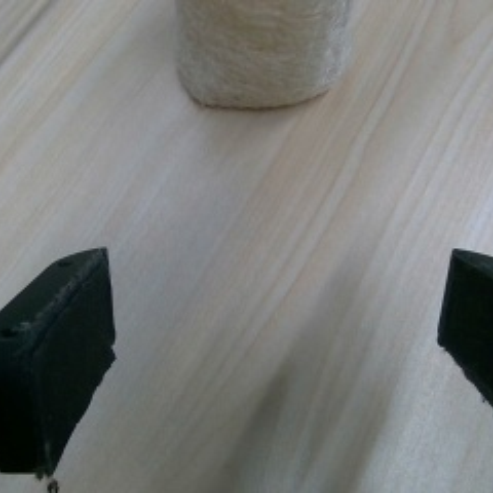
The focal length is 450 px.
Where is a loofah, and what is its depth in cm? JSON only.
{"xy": [263, 48], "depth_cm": 12.8}
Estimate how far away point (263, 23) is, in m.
0.118
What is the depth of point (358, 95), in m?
0.165
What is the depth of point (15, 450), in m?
0.068
